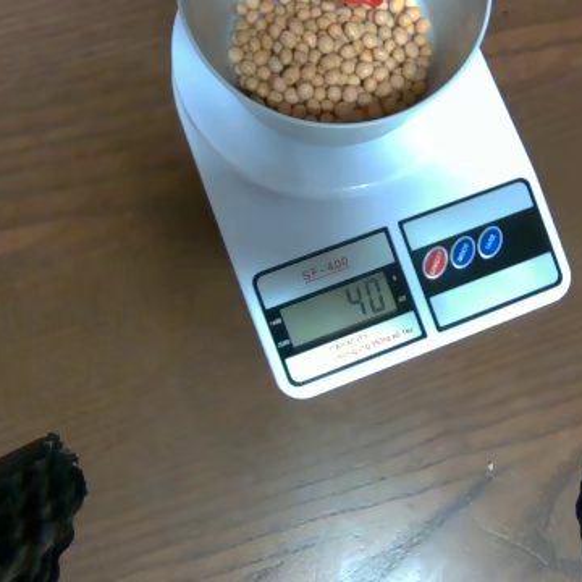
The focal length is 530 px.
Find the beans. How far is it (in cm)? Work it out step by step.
Pixel: (330, 59)
Opposite edges: (231, 61), (430, 61)
Apparent size = 430 - 231 = 199 px
True size ~ 8.6 cm
Depth = focal length * true size / apparent size = 530 * 8.6 / 199 = 22.9 cm
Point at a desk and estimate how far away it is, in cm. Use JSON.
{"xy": [5, 243], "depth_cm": 25.7}
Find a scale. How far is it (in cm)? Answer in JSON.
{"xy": [492, 265], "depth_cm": 25.7}
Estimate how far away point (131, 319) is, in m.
0.256
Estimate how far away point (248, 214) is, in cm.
24.5
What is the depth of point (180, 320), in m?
0.258
